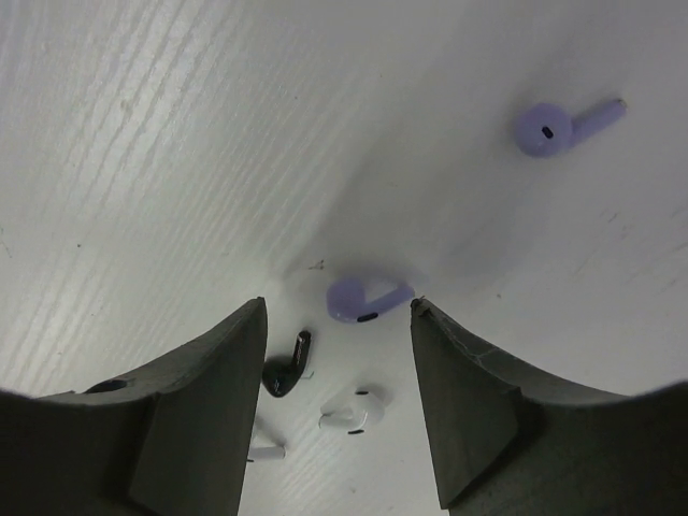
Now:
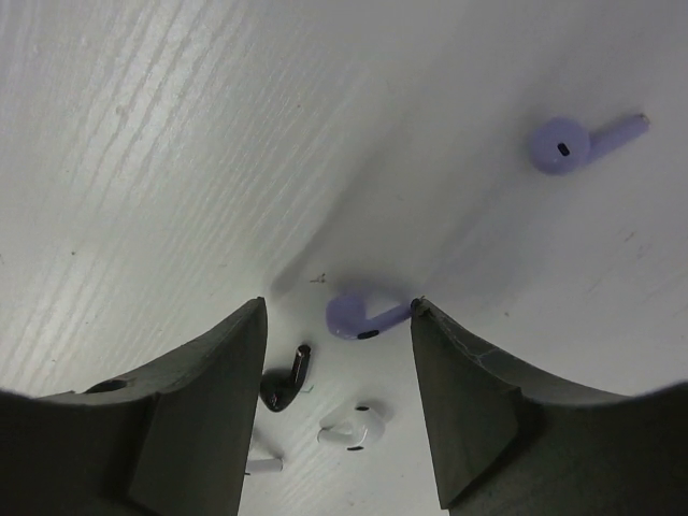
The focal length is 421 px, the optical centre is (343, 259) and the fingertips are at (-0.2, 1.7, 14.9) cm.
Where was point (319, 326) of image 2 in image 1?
[319, 311]
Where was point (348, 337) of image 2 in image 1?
[348, 320]
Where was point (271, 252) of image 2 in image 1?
[271, 239]
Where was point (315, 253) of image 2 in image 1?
[314, 240]
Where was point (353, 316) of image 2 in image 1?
[352, 300]
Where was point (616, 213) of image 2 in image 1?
[599, 194]
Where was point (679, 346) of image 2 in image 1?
[663, 325]
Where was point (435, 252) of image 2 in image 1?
[431, 236]
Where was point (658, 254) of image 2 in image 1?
[640, 234]
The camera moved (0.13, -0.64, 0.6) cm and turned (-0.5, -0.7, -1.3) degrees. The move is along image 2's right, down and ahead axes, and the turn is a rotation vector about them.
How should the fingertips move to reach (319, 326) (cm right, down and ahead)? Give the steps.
In image 1: (319, 311)
Lens distortion: small
Without the rotation = (319, 311) rotated by (0.5, 0.7, 1.3) degrees = (323, 307)
Disparity in y = 307 - 326 = -19 px
Pixels from centre = 307 - 259 = 48 px
Depth = (focal length * move down - pixels from centre * move ahead) / disparity = (421 * (-0.64) - 48 * 0.6) / (-19) = (-269.44 - 28.8) / (-19) = -298.24 / (-19) = 15.7 cm
Right of the camera = (x - centre x) * depth / focal length = (319 - 343) * 15.7 / 421 = -0.9 cm
Down from the camera = (y - centre y) * depth / focal length = (326 - 259) * 15.7 / 421 = 2.5 cm
From the fingertips = (right, down, depth) - fingertips = (-0.9, 2.5, 15.7) - (-0.2, 1.7, 14.9) = (-0.7, 0.8, 0.8) cm
Would closing now pinch that exact spot? maybe
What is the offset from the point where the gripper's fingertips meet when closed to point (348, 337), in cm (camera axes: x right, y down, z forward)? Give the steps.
In image 1: (348, 320)
Lens distortion: small
Without the rotation = (348, 320) rotated by (0.5, 0.7, 1.3) degrees = (352, 316)
Disparity in y = 316 - 337 = -21 px
Pixels from centre = 316 - 259 = 57 px
Depth = (focal length * move down - pixels from centre * move ahead) / disparity = (421 * (-0.64) - 57 * 0.6) / (-21) = (-269.44 - 34.2) / (-21) = -303.64 / (-21) = 14.5 cm
Right of the camera = (x - centre x) * depth / focal length = (348 - 343) * 14.5 / 421 = 0.2 cm
Down from the camera = (y - centre y) * depth / focal length = (337 - 259) * 14.5 / 421 = 2.7 cm
From the fingertips = (right, down, depth) - fingertips = (0.2, 2.7, 14.5) - (-0.2, 1.7, 14.9) = (0.4, 1.0, -0.4) cm
Would closing now pinch that exact spot? yes
